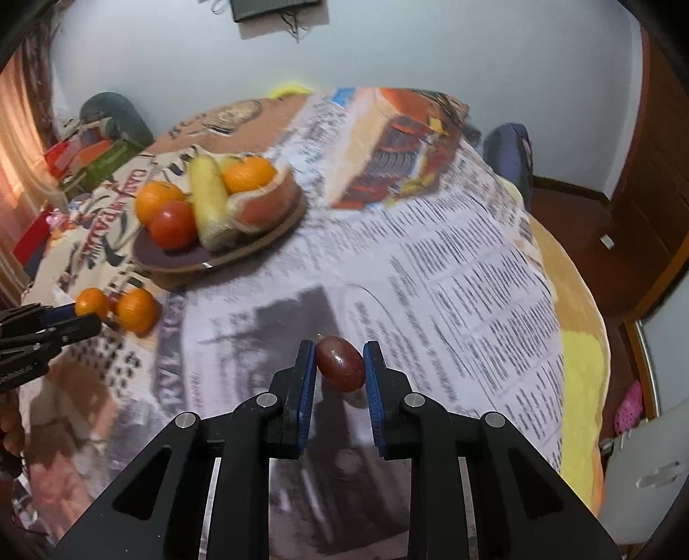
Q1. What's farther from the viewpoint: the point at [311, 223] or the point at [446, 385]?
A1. point at [311, 223]

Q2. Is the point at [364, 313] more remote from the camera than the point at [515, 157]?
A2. No

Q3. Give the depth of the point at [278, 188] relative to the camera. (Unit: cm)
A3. 22.2

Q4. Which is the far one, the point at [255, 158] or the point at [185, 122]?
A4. point at [185, 122]

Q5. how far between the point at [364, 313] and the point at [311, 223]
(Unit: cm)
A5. 10.5

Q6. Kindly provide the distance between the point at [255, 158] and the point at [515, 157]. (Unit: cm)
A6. 120.1

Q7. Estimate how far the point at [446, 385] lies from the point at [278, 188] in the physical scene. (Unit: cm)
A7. 20.2

